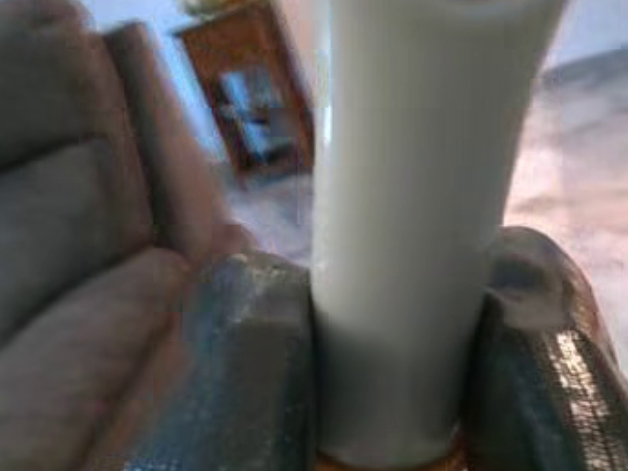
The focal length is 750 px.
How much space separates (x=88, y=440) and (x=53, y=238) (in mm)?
254

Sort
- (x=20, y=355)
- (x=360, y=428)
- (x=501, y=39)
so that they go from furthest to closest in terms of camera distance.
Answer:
1. (x=20, y=355)
2. (x=360, y=428)
3. (x=501, y=39)

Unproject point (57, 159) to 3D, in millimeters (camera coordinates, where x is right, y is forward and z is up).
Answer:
(-315, 921, 92)

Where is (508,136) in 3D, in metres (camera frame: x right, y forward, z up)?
(0.019, 0.074, 0.010)

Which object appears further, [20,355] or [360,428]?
[20,355]

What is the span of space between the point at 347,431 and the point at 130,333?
0.82 metres

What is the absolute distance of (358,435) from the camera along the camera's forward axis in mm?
88

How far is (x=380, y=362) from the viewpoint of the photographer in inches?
3.20

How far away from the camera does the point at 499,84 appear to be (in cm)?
6.7

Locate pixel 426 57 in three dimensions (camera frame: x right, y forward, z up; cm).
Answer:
(1.0, 6.4, 1.5)

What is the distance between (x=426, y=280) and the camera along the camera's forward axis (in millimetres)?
77

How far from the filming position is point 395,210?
0.07 m

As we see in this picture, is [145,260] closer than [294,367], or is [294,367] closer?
[294,367]

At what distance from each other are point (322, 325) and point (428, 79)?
3.1cm

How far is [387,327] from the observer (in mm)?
79

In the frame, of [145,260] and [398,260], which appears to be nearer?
[398,260]

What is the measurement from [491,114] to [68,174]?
91.0 centimetres

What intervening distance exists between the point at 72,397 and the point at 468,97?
2.741ft

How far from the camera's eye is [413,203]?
0.07m

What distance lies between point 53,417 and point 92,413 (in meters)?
0.04

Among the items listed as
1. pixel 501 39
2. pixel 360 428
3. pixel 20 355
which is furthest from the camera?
pixel 20 355

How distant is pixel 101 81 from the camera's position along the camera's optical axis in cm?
95.4

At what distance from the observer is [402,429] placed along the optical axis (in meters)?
0.09
